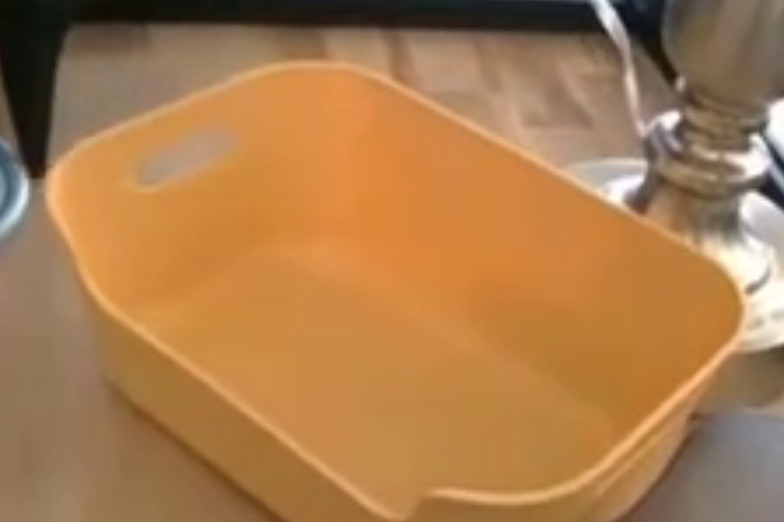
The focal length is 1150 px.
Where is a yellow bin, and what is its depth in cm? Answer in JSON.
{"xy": [393, 292], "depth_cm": 45.6}
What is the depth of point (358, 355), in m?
0.432
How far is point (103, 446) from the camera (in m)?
0.385
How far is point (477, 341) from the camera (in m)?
0.439
